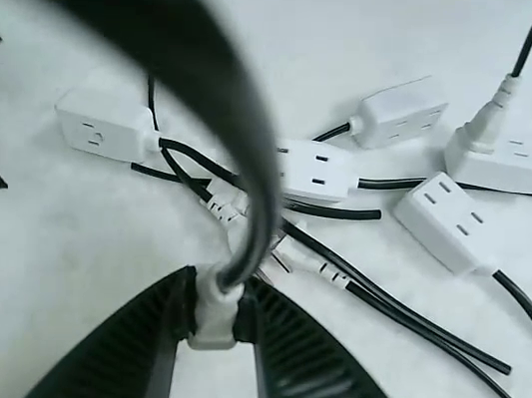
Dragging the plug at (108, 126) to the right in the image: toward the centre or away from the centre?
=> Toward the centre
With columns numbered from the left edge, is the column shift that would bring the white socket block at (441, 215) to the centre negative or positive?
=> Negative
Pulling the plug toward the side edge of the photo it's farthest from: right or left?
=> Right
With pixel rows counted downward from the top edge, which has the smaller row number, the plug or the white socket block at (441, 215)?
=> The plug
